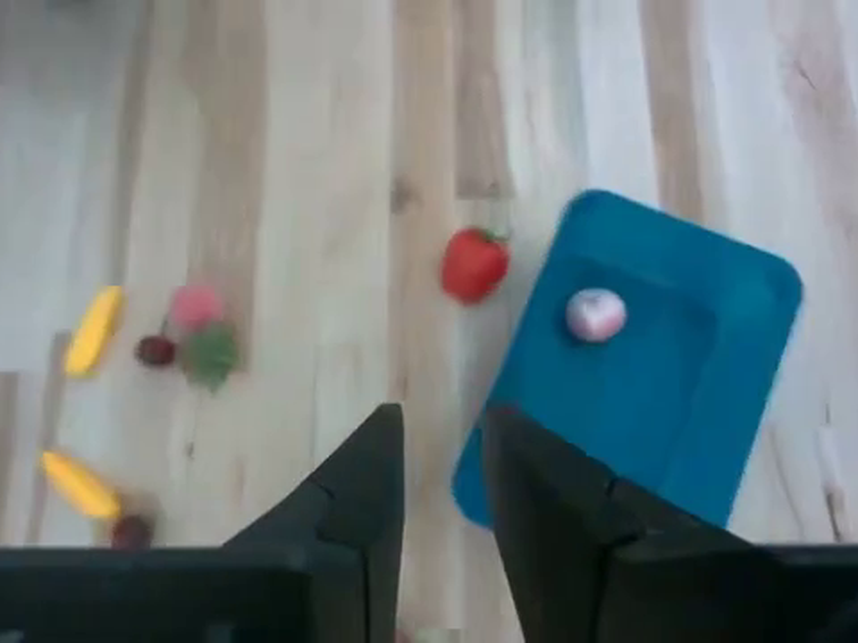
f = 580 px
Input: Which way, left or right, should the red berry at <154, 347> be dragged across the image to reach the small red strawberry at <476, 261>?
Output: right
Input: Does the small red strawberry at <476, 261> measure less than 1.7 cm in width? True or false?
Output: false
